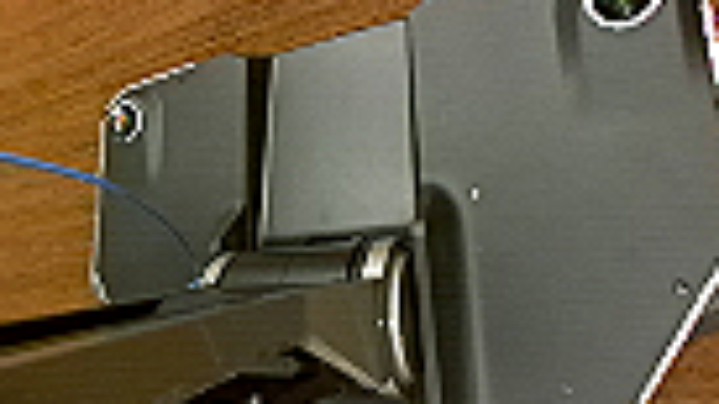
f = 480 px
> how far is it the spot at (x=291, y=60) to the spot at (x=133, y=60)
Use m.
Approximately 0.489 meters.
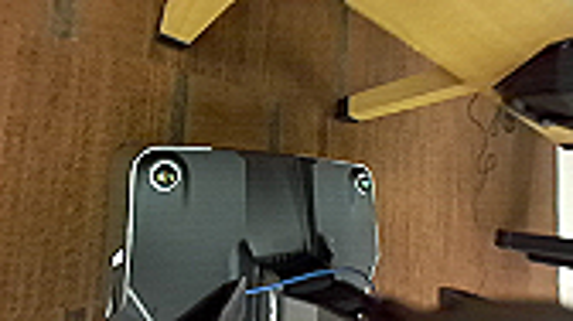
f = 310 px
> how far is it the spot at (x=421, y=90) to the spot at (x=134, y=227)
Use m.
Approximately 0.816 meters.
